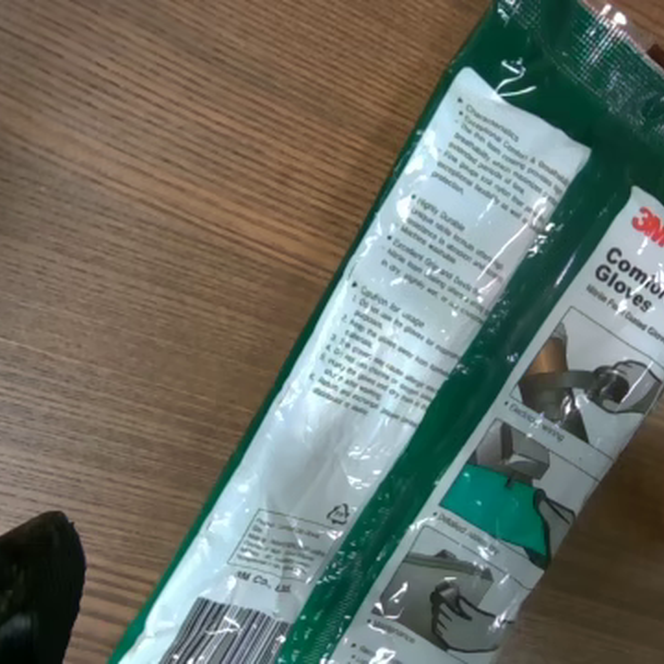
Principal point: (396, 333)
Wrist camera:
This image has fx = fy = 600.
How far and in which direction is the barcode from the gripper's fingertips? Give it as x, y, z in inches using camera axes x right, y down, z forward. -> (-2.2, 2.8, 4.4)
Assuming the axes x right, y down, z forward, what is the location of the packet in inches relative to the camera? -> (2.5, -1.8, 7.9)
